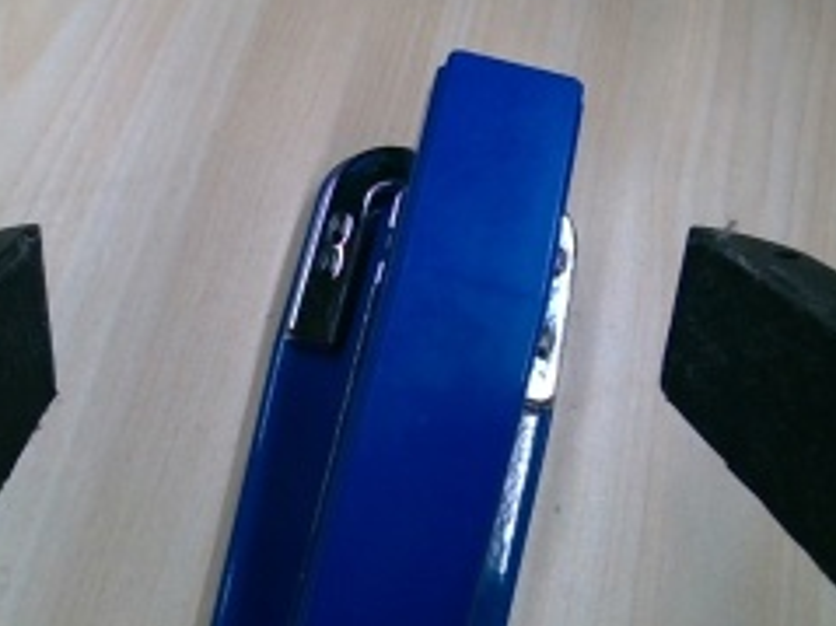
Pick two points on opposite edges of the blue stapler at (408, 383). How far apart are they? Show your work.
Physical size ≈ 5.4 cm
Opposite edges: (275, 353), (548, 415)
Apparent size = √((548 - 275)² + (415 - 353)²) = 280 px
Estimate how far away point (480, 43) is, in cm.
19.1
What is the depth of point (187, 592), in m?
0.14
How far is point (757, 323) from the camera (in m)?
0.08
